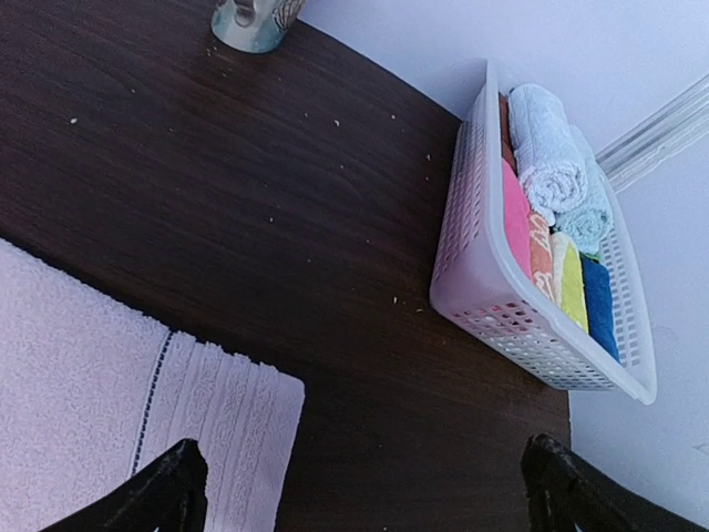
Q1. Tell me the sideways distance I'd have to cover to line up with the pink towel seen at 515,200. Tell me briefly.
A1. 12.2 centimeters right, more or less.

Q2. Approach-axis distance from fingertips to the pink towel seen at 515,200, please. Tell me briefly.
A2. 21.6 centimeters in the pointing direction.

